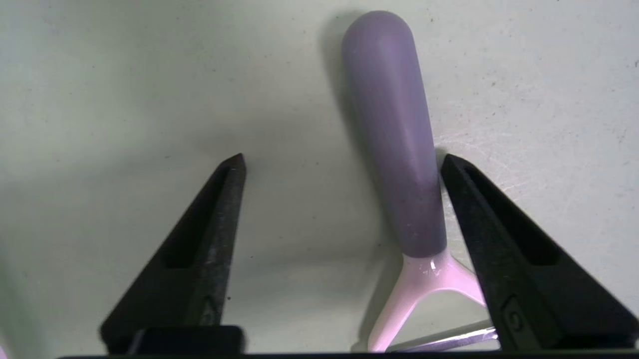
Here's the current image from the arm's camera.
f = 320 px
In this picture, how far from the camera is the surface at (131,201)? Roughly 4.9in.
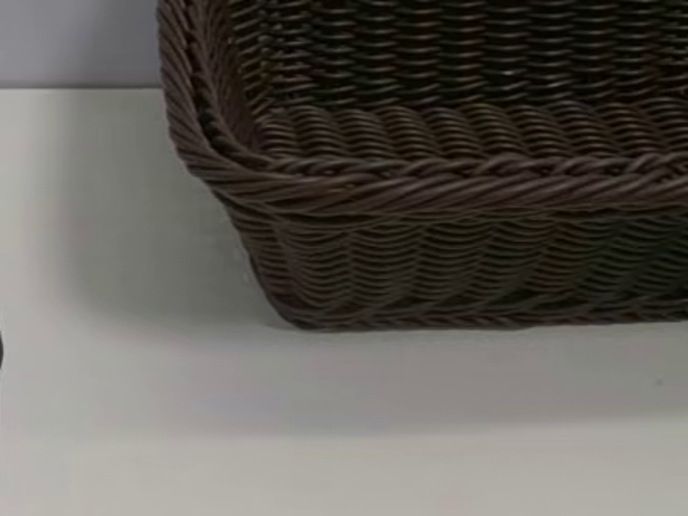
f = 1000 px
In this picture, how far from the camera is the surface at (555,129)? Roughly 18.6in.
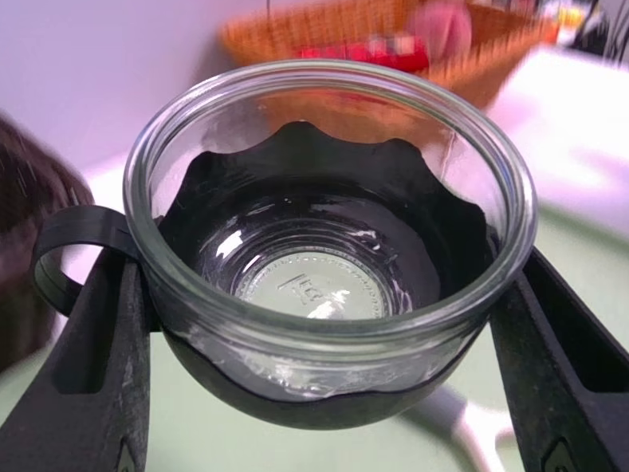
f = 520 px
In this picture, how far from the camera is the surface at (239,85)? Roughly 5.0in.
